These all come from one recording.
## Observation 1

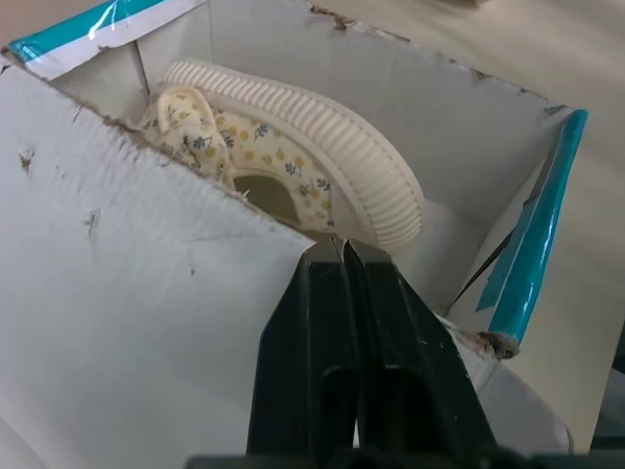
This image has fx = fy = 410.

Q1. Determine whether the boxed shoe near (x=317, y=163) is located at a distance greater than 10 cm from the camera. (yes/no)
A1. Yes.

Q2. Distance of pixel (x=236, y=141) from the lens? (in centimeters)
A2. Around 17.6 cm.

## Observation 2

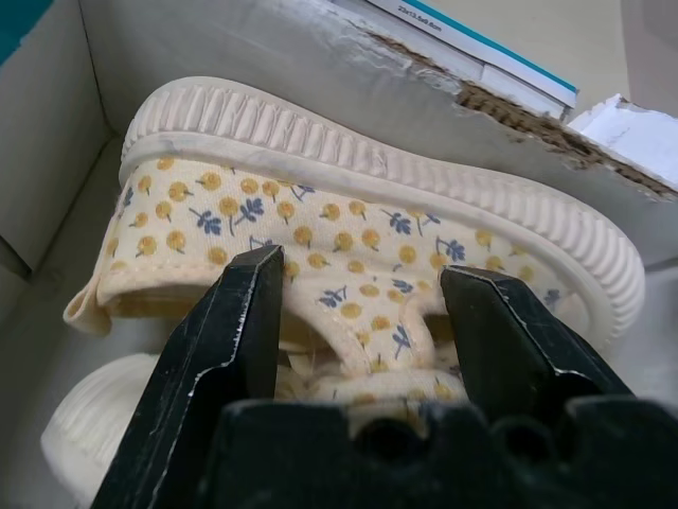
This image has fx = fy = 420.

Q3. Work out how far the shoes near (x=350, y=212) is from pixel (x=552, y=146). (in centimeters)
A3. I'd say 5.5 cm.

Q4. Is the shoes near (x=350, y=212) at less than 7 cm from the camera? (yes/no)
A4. No.

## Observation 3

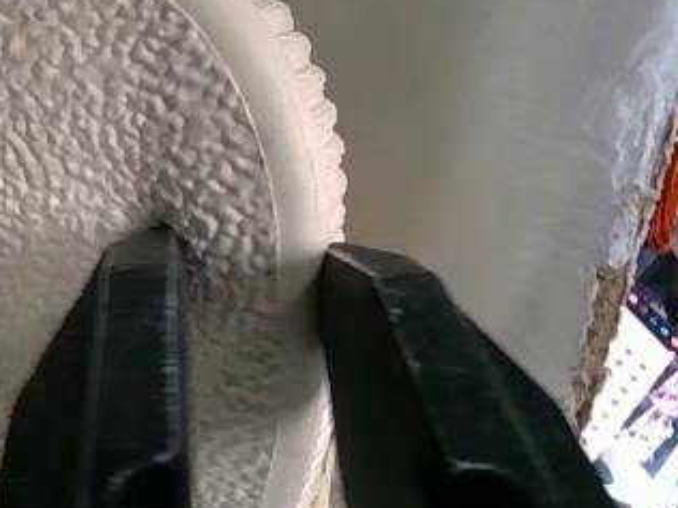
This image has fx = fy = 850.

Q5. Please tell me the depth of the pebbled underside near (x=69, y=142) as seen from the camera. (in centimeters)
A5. That's 10.3 cm.

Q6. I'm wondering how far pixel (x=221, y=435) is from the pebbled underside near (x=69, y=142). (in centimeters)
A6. ~4.3 cm

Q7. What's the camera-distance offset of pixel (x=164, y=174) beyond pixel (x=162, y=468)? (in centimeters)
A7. Close to 3.5 cm.

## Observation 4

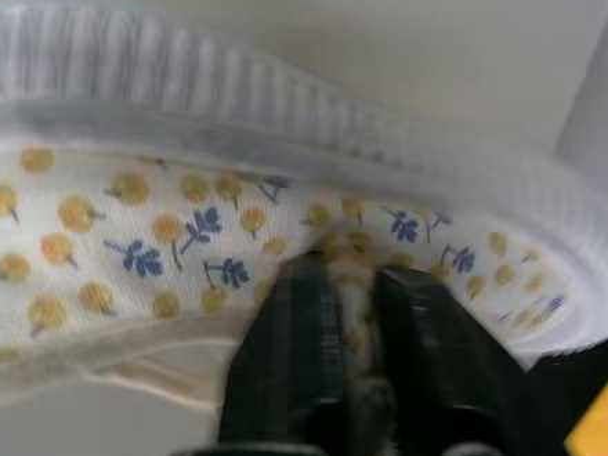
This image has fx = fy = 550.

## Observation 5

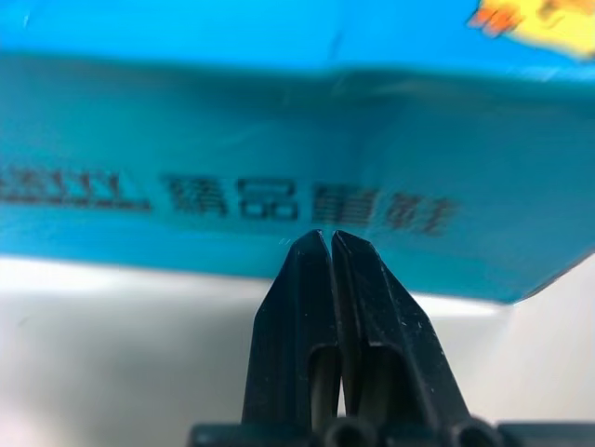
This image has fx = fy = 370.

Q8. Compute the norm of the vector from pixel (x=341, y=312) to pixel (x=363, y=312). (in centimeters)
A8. roughly 0.5 cm

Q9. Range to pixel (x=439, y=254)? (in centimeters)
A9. Roughly 9.8 cm.

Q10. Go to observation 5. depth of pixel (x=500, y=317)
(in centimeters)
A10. I'd say 11.4 cm.

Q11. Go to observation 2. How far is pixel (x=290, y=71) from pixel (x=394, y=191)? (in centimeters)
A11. Around 4.2 cm, point to point.

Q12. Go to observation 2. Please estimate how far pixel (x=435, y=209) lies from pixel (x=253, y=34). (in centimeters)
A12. Estimated: 6.5 cm.

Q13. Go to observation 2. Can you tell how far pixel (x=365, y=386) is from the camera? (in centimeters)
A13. That's 8.6 cm.

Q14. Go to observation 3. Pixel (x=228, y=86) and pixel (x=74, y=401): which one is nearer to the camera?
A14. It's pixel (x=74, y=401).

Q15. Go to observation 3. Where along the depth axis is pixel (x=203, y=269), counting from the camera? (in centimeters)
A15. It's 10.1 cm away.

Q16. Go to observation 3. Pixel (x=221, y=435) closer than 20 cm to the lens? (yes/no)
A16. Yes.

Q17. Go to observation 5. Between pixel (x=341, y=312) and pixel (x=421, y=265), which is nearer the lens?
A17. Pixel (x=341, y=312) is closer.

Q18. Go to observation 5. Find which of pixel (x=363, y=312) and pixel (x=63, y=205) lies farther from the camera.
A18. Pixel (x=63, y=205).

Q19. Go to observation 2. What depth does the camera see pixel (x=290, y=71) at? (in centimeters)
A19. It's about 11.0 cm away.

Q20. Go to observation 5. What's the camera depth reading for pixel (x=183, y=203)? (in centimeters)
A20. It's about 9.0 cm away.

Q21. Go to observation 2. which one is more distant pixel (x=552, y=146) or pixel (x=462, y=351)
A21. Pixel (x=552, y=146).

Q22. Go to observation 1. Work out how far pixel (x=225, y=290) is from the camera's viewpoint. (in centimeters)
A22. About 10.3 cm from the camera.

